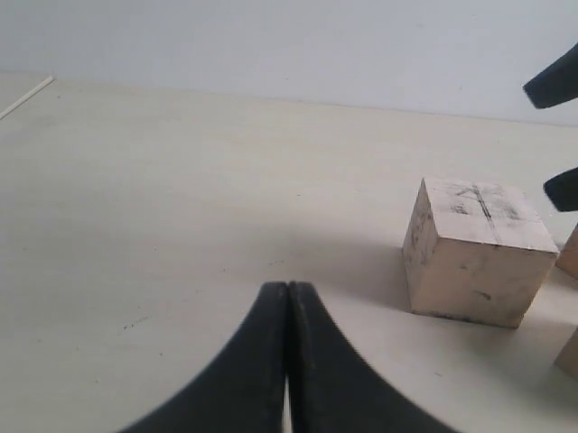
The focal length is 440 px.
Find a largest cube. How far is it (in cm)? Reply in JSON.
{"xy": [474, 253], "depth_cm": 29.9}
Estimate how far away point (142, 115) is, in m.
0.598
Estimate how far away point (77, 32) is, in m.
0.651
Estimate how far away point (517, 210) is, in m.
0.331
